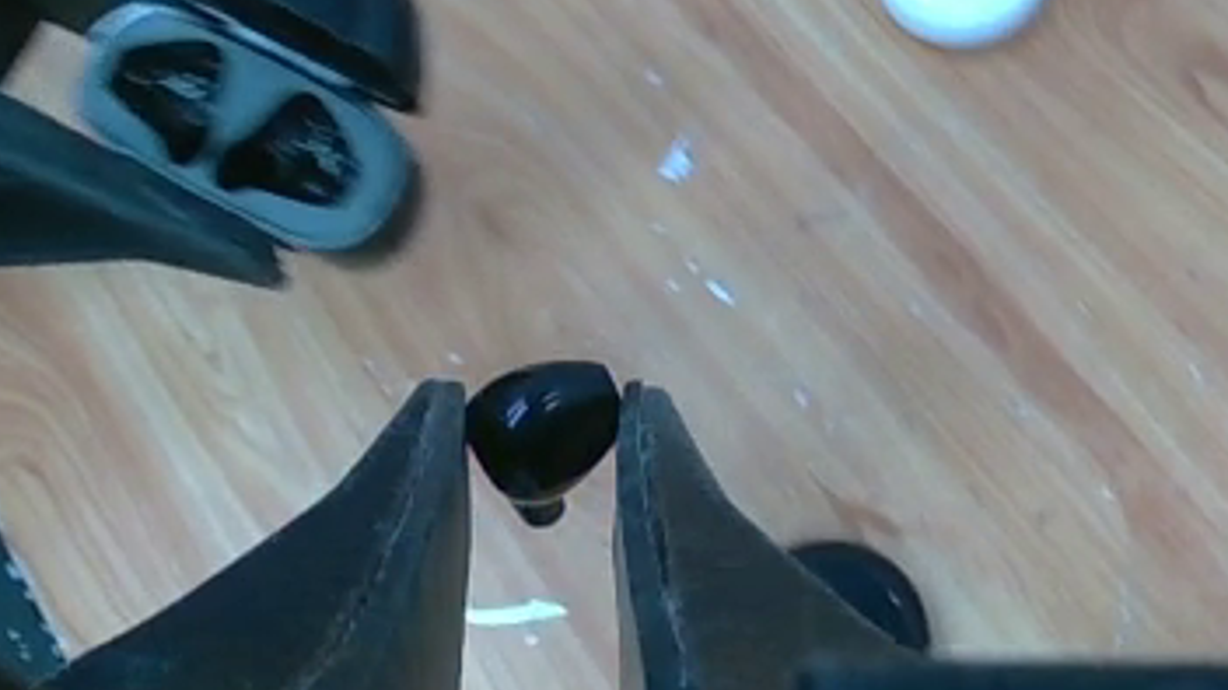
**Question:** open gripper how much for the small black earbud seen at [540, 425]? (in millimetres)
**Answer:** 16 millimeters.

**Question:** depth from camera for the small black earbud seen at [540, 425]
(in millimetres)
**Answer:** 138 millimeters.

